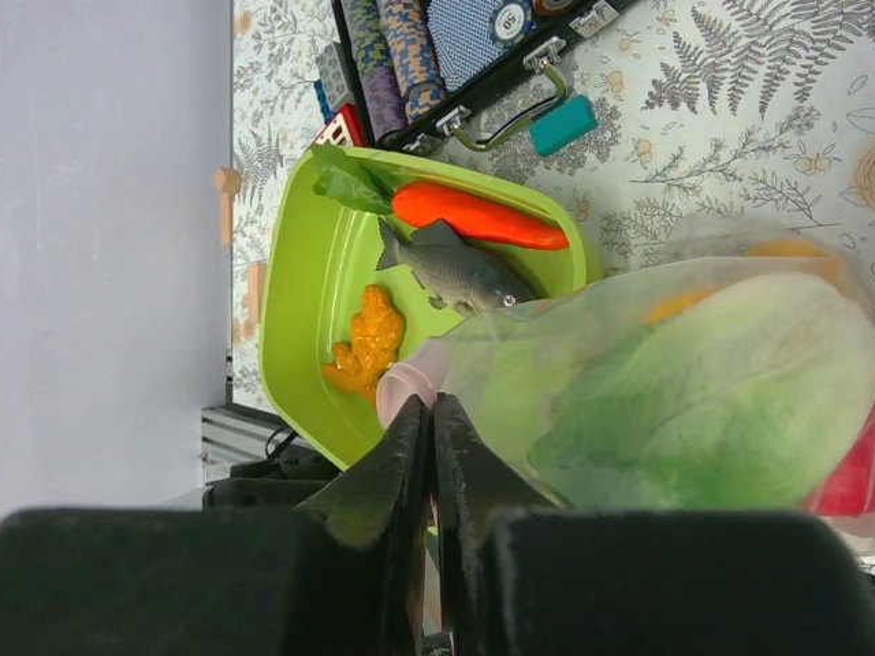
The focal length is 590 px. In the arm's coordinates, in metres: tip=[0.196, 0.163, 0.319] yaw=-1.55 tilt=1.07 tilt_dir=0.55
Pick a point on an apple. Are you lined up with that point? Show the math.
Apple: pixel (870, 465)
Spot straight below the gripper: (640, 374)
Gap right in the picture: about 0.059 m
Gap up in the picture: about -0.056 m
Picture right, in the arm's axes = (cos(yaw), sin(yaw)) = (cos(-1.55), sin(-1.55)) = (0.021, -1.000)
Picture up, in the arm's axes = (-sin(yaw), cos(yaw)) = (1.000, 0.021)
Move = gap right * picture right + gap up * picture up = 0.059 * (0.021, -1.000) + (-0.056) * (1.000, 0.021) = (-0.055, -0.060) m
New position = tip + move = (0.196, 0.163) + (-0.055, -0.060) = (0.141, 0.103) m
Distance to move = sqrt((-0.055)^2 + (-0.060)^2) = 0.081 m
Lined up (within 0.02 m)? 0.081 >= 0.02, so no
